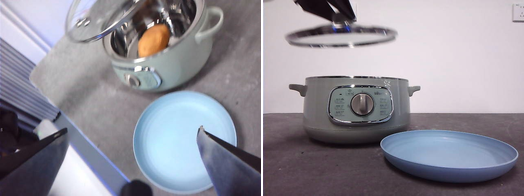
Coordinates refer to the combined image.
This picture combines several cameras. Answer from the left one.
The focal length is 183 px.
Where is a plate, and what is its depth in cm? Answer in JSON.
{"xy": [183, 139], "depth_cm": 37.7}
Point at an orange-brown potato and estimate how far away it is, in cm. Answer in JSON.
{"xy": [153, 39], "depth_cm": 41.5}
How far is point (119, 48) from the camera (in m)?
0.46
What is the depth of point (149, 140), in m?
0.41
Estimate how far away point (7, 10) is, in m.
1.18
